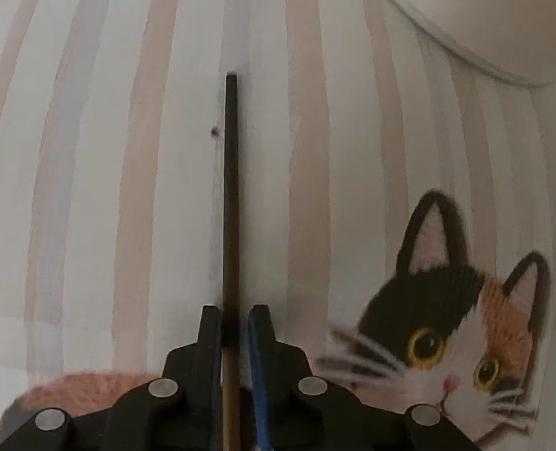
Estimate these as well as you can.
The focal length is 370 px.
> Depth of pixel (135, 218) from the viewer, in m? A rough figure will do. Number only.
0.11
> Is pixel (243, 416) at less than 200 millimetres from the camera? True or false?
True
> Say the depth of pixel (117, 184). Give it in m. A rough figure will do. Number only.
0.11
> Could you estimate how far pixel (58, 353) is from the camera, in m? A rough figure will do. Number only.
0.10
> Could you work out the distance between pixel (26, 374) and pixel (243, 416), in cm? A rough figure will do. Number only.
8
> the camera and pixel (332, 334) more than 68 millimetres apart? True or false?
True
